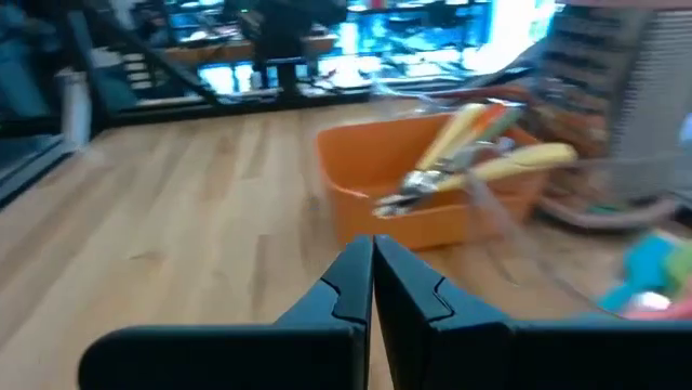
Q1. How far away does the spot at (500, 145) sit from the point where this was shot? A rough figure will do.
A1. Approx. 36 cm.

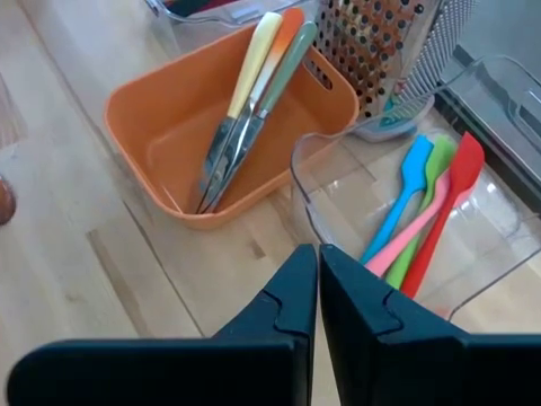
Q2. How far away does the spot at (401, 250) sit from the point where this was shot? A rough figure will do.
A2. Approx. 35 cm.

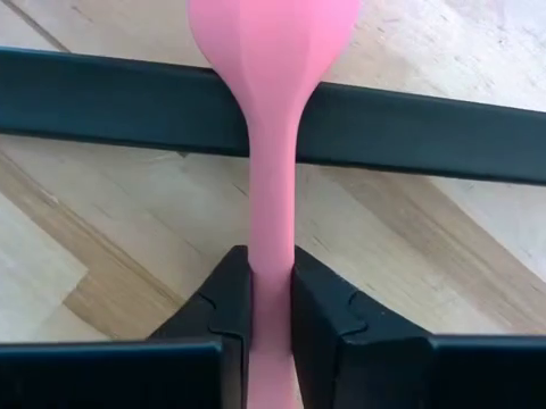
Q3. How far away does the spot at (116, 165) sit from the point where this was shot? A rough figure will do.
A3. Approx. 11 cm.

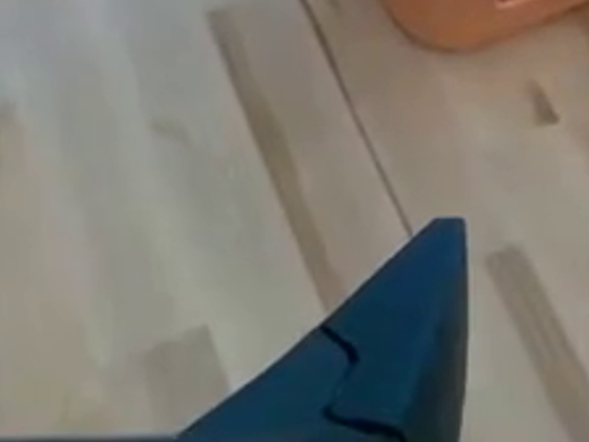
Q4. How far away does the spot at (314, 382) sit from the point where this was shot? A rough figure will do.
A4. Approx. 7 cm.

